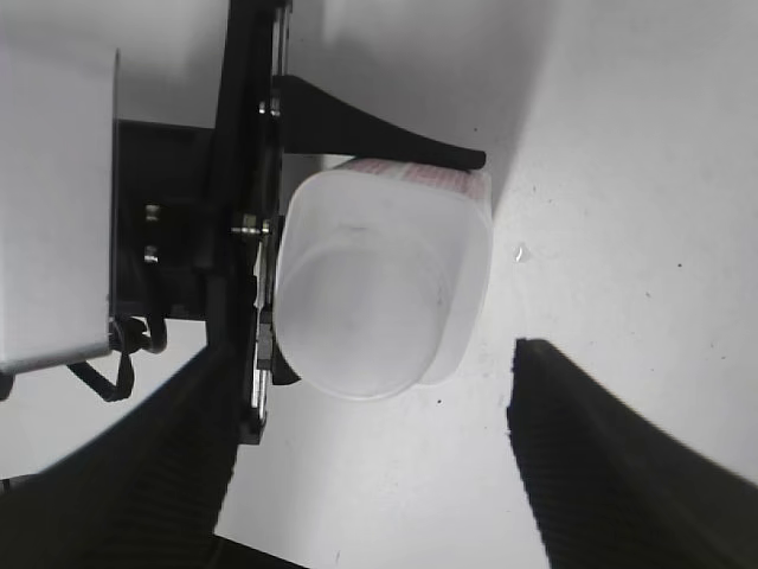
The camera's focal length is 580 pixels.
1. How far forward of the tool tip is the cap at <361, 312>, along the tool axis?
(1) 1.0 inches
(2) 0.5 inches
(2) 0.5 inches
